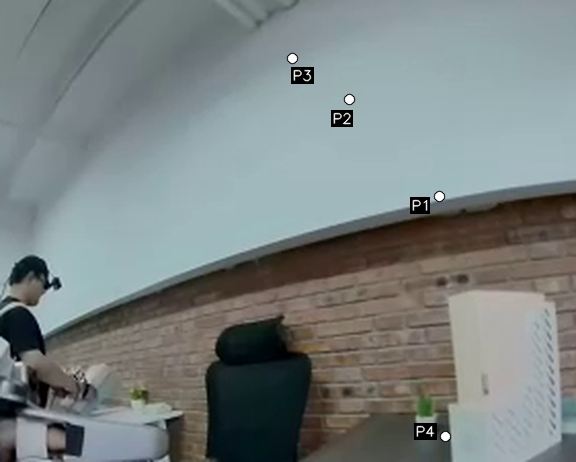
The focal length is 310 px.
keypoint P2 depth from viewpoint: 1213 millimetres
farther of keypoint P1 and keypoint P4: keypoint P1
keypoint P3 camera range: 1496 millimetres
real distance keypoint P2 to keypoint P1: 555 millimetres
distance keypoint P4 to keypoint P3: 1640 millimetres
